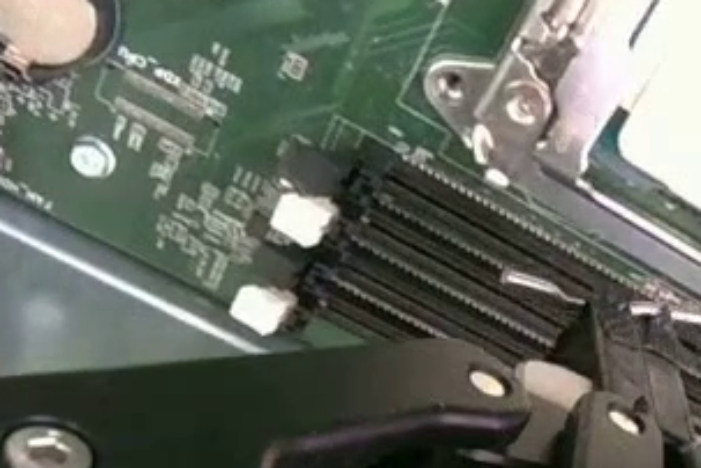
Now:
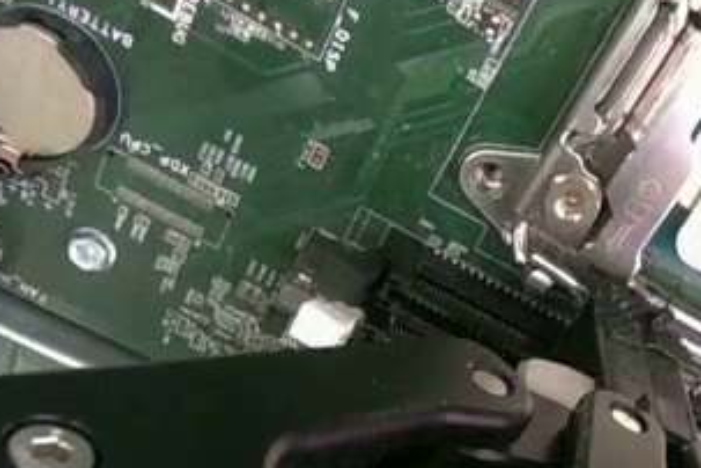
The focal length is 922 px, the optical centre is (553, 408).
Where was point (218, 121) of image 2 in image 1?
[207, 35]
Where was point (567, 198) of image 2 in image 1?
[520, 102]
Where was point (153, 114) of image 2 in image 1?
[148, 29]
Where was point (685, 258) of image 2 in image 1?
[628, 157]
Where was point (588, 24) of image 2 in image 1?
out of view
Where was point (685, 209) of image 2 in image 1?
[626, 111]
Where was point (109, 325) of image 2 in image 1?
[108, 230]
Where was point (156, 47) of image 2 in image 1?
out of view
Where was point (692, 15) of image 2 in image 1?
out of view
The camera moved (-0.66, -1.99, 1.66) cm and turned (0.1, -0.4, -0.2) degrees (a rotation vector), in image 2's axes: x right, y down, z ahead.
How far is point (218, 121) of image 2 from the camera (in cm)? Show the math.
Match in image 1: (207, 35)
Lens distortion: small
With the camera's turn undone = (207, 35) rotated by (-0.1, 0.4, 0.2) degrees = (216, 37)
Disparity in y = 37 - 121 = -84 px
Pixels from centre = 37 - 408 = -371 px
Depth = (focal length * move down - pixels from centre * move ahead) / disparity = (922 * (-1.99) - (-371) * 1.66) / (-84) = (-1834.78 - (-615.86)) / (-84) = -1218.92 / (-84) = 14.5 cm
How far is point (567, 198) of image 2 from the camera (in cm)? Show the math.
Match in image 1: (520, 102)
Lens distortion: small
With the camera's turn undone = (520, 102) rotated by (-0.1, 0.4, 0.2) degrees = (528, 104)
Disparity in y = 104 - 198 = -94 px
Pixels from centre = 104 - 408 = -304 px
Depth = (focal length * move down - pixels from centre * move ahead) / disparity = (922 * (-1.99) - (-304) * 1.66) / (-94) = (-1834.78 - (-504.64)) / (-94) = -1330.14 / (-94) = 14.2 cm
